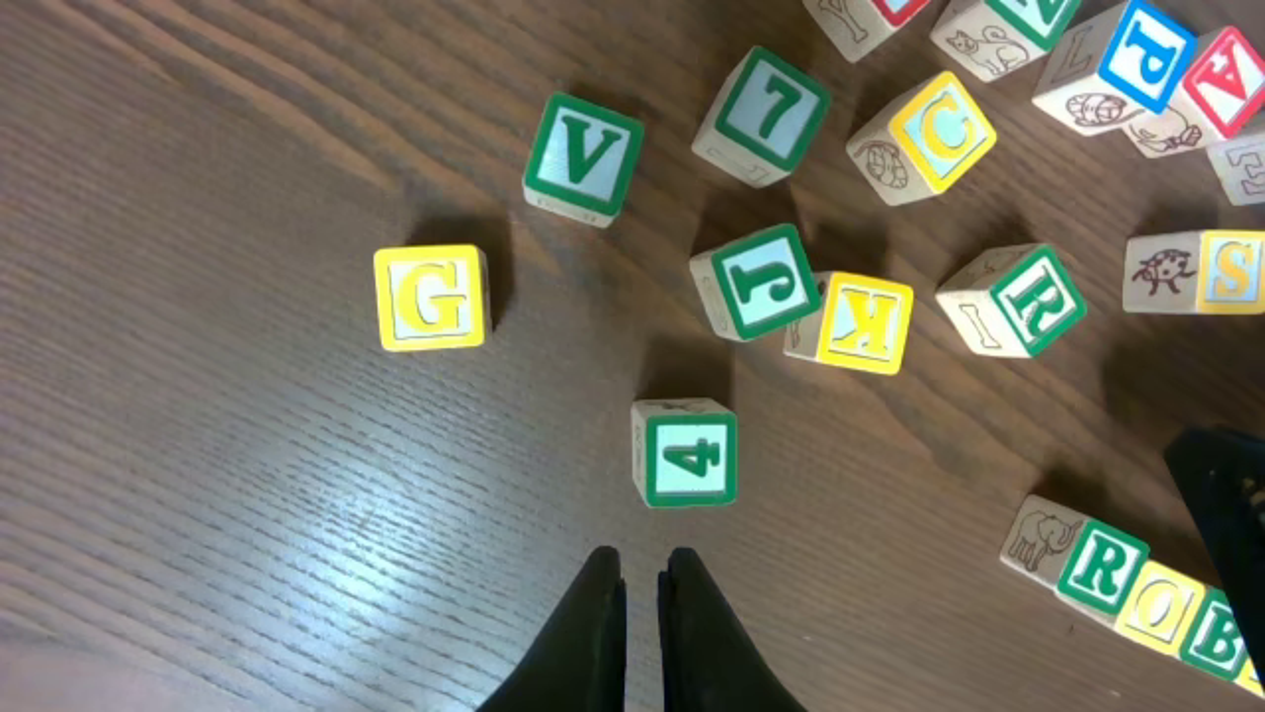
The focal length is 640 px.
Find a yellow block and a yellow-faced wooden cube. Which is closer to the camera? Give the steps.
Yellow block: at (1167, 596), depth ≈ 23.8 cm
Yellow-faced wooden cube: at (427, 277), depth ≈ 18.9 cm
Compare the depths: 18.9 < 23.8
Closer to the camera: yellow-faced wooden cube
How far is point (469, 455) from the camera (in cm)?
22.6
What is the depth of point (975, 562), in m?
0.259
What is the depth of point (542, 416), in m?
0.228
